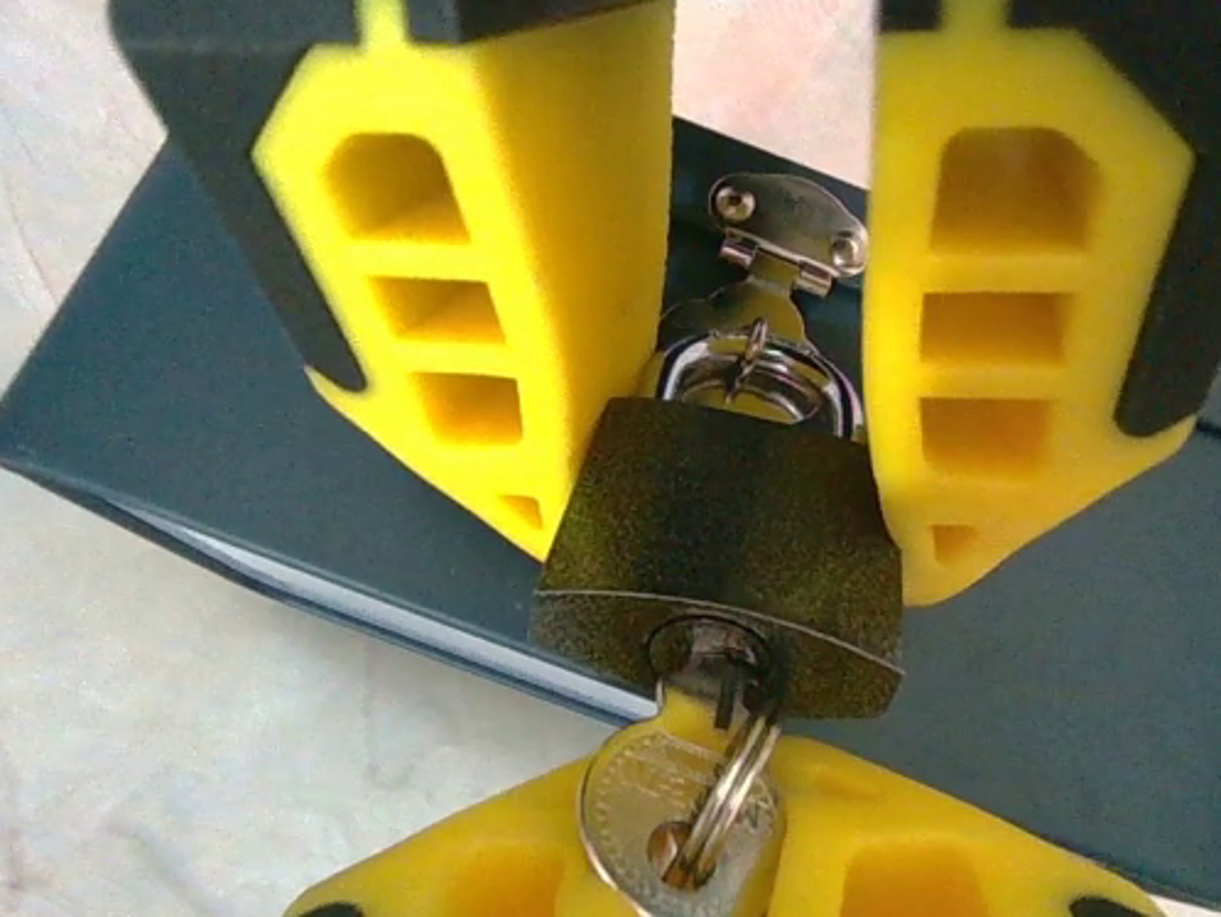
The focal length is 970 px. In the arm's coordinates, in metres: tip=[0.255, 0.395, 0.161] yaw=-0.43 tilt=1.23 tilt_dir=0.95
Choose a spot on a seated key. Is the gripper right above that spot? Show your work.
Seated key: pixel (677, 825)
Going straight down, the gripper lands at: (710, 798)
Offset right in the image ≈ -0.010 m
Offset up in the image ≈ -0.008 m
Image right, in the arm's axes = (cos(yaw), sin(yaw)) = (cos(-0.43), sin(-0.43)) = (0.909, -0.417)
Image up, in the arm's axes = (-sin(yaw), cos(yaw)) = (0.417, 0.909)
Move = offset right * image right + offset up * image up = -0.010 * (0.909, -0.417) + (-0.008) * (0.417, 0.909) = (-0.012, -0.003) m
Target = tip + move = (0.255, 0.395) + (-0.012, -0.003) = (0.243, 0.392) m
Length of the move = sqrt((-0.012)^2 + (-0.003)^2) = 0.012 m
Lined up (within 0.02 m)? 0.012 < 0.02, so yes
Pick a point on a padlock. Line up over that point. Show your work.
Padlock: pixel (719, 555)
Going straight down, the gripper lands at: (710, 798)
Offset right in the image ≈ -0.008 m
Offset up in the image ≈ 0.014 m
Image right, in the arm's axes = (cos(yaw), sin(yaw)) = (cos(-0.43), sin(-0.43)) = (0.909, -0.417)
Image up, in the arm's axes = (-sin(yaw), cos(yaw)) = (0.417, 0.909)
Move = offset right * image right + offset up * image up = -0.008 * (0.909, -0.417) + 0.014 * (0.417, 0.909) = (-0.001, 0.016) m
Target = tip + move = (0.255, 0.395) + (-0.001, 0.016) = (0.254, 0.411) m
Length of the move = sqrt((-0.001)^2 + 0.016^2) = 0.016 m
Lined up to begin with (within 0.02 m)? 0.016 < 0.02, so yes
